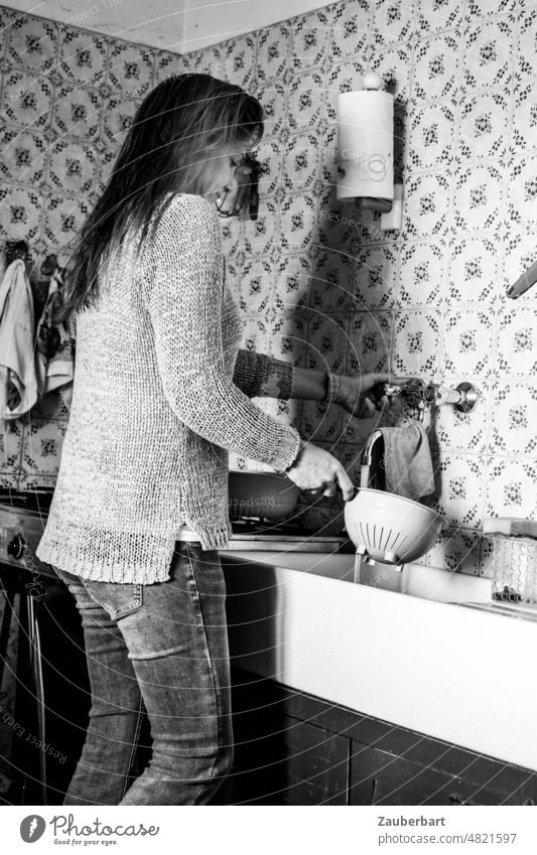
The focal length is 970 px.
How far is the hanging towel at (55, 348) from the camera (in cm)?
180.4
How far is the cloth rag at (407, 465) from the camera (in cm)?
132.9
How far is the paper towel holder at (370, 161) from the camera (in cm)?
144.2
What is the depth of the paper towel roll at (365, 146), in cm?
142.1
